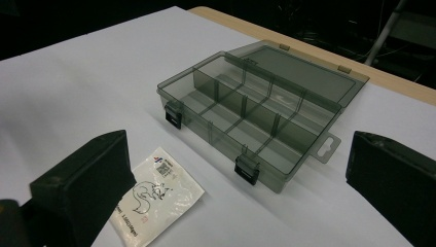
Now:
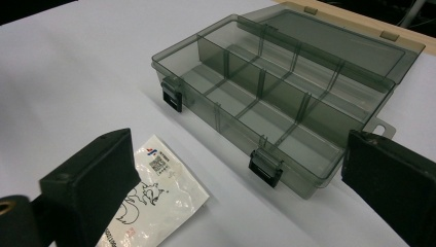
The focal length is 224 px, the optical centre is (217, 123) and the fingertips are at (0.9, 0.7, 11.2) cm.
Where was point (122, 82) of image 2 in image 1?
[131, 105]
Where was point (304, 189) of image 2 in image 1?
[277, 186]
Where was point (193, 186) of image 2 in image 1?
[192, 185]
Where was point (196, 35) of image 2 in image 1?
[192, 68]
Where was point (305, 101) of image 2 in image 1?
[277, 120]
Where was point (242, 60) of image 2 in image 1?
[228, 88]
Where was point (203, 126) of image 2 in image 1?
[198, 139]
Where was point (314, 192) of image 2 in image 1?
[283, 188]
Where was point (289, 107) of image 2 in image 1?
[266, 125]
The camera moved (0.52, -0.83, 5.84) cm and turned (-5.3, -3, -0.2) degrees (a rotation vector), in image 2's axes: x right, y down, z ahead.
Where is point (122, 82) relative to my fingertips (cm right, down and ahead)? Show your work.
Same point in image 1: (131, 105)
Lens distortion: small
Corrected for the turn = (131, 105) rotated by (5.3, 3, 0.2) degrees = (143, 84)
Shift in x = 143 − 122 = 21 px
Pixels from centre = 143 − 217 = -74 px
Depth = (focal length × move right − pixels from centre × move ahead) / shift = (224 × 0.52 − (-74) × 5.84) / 21 = (116.48 − (-432.16)) / 21 = 548.64 / 21 = 26.1 cm
Right of the camera = (x − centre x) × depth / focal length = (122 − 217) × 26.1 / 224 = -11.1 cm
Down from the camera = (y − centre y) × depth / focal length = (82 − 123) × 26.1 / 224 = -4.8 cm
Offset = (right, down, depth) − fingertips = (-11.1, -4.8, 26.1) − (0.9, 0.7, 11.2) = (-12.0, -5.5, 14.9) cm
Between the fingers? no
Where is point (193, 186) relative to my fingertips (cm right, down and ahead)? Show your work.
Same point in image 1: (192, 185)
Lens distortion: small
Corrected for the turn = (192, 185) rotated by (5.3, 3, 0.2) degrees = (204, 163)
Shift in y = 163 − 186 = -23 px
Pixels from centre = 163 − 123 = 40 px
Depth = (focal length × move down − pixels from centre × move ahead) / shift = (224 × (-0.83) − 40 × 5.84) / (-23) = (-185.92 − 233.6) / (-23) = -419.52 / (-23) = 18.2 cm
Right of the camera = (x − centre x) × depth / focal length = (193 − 217) × 18.2 / 224 = -1.9 cm
Down from the camera = (y − centre y) × depth / focal length = (186 − 123) × 18.2 / 224 = 5.1 cm
Offset = (right, down, depth) − fingertips = (-1.9, 5.1, 18.2) − (0.9, 0.7, 11.2) = (-2.8, 4.4, 7.0) cm
Between the fingers? no
